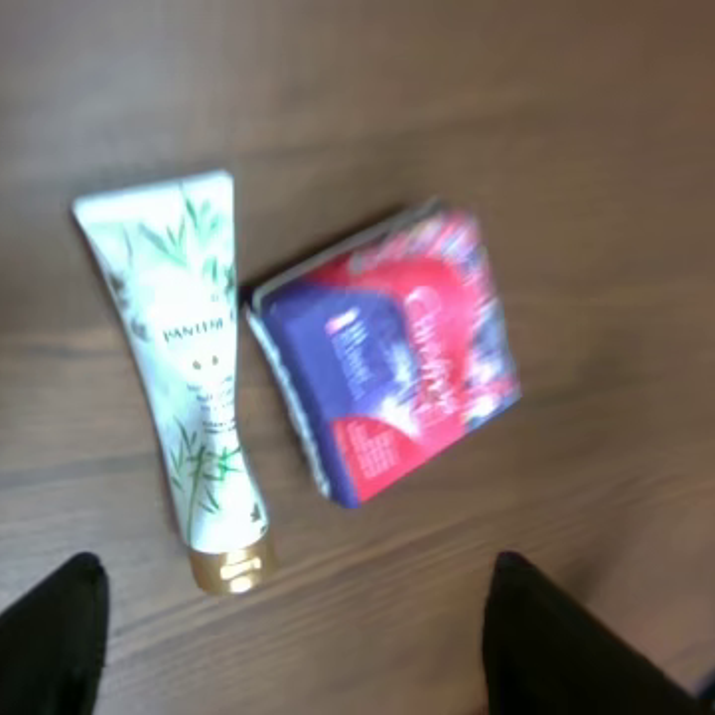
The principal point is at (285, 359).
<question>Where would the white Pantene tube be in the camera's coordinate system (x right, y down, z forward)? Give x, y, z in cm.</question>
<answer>(-6.1, -6.3, 30.8)</answer>
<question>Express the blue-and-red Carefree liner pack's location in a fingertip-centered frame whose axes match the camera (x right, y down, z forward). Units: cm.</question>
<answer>(4.7, -5.4, 22.6)</answer>
